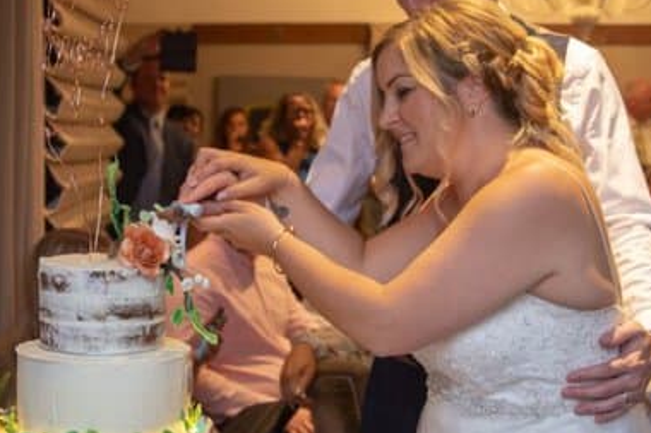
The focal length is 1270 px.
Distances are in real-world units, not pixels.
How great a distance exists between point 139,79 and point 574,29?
347 cm

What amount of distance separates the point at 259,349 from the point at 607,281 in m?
2.10

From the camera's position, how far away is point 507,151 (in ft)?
6.31

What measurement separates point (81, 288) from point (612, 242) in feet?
3.29

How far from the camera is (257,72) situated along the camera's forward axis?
918 centimetres

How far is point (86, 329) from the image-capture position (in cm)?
167

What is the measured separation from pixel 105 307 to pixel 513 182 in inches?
23.1

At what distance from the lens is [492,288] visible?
1.78m

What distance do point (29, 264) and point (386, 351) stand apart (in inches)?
60.5

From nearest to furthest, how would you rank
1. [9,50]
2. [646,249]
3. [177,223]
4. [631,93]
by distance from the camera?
[177,223], [646,249], [9,50], [631,93]

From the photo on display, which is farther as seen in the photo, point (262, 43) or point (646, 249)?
point (262, 43)

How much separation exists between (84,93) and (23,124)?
0.73 m

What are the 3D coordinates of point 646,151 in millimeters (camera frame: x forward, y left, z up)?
(8708, -2240, 456)

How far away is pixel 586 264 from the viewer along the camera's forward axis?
1840 mm

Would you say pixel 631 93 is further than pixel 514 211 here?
Yes

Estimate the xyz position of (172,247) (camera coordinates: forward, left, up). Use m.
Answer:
(1.72, 0.21, -0.04)

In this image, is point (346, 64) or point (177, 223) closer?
point (177, 223)

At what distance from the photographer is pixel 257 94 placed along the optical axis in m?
9.19

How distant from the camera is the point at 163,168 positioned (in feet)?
18.6

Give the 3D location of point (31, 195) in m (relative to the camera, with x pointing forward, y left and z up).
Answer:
(3.87, 0.88, 0.06)

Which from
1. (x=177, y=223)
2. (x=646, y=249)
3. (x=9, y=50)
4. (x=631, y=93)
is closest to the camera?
(x=177, y=223)

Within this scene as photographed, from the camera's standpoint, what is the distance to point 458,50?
1856 millimetres

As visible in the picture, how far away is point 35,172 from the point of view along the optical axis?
12.7 feet
